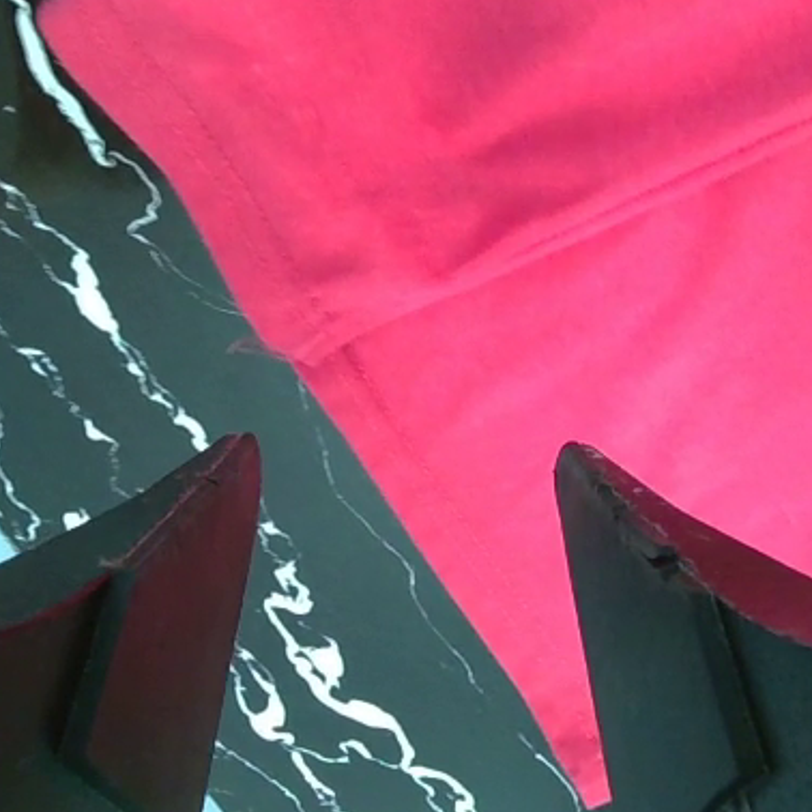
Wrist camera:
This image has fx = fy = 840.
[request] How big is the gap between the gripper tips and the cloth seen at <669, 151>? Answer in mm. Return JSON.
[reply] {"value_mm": 106}
